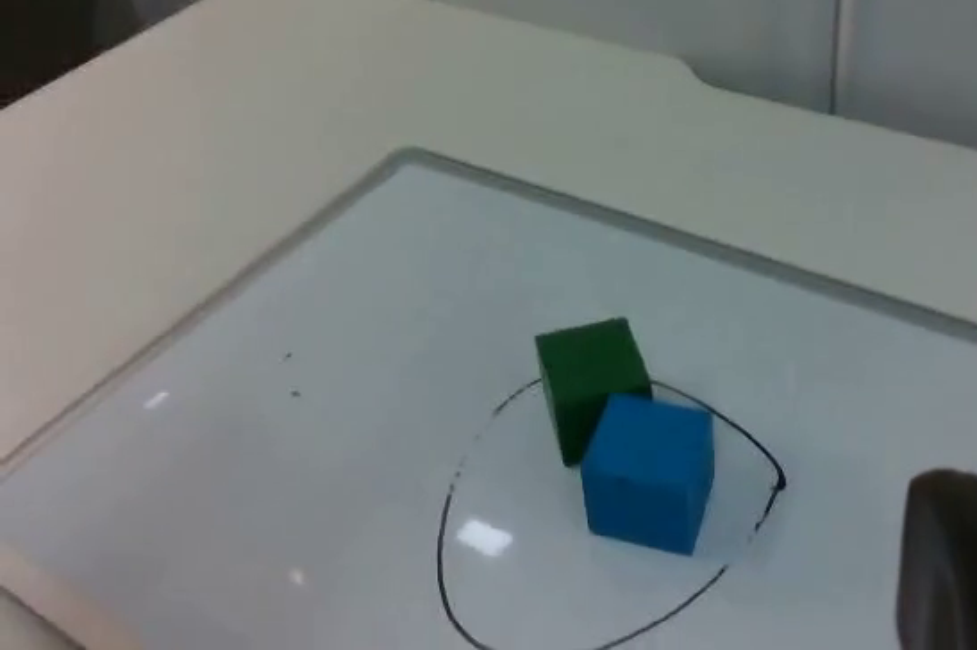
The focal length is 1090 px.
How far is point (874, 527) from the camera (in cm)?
50.3
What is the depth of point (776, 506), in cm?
51.8
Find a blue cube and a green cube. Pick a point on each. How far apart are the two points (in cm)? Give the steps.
Blue cube: pixel (649, 463), depth: about 48.0 cm
Green cube: pixel (590, 363), depth: about 53.1 cm
Difference in the image plane: about 4.6 cm
Depth difference = 53.1 - 48.0 = 5.1 cm
Total distance = sqrt(difference in the image plane^2 + depth difference^2) = sqrt(4.6^2 + 5.1^2) = 6.9 cm
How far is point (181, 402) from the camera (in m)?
0.625
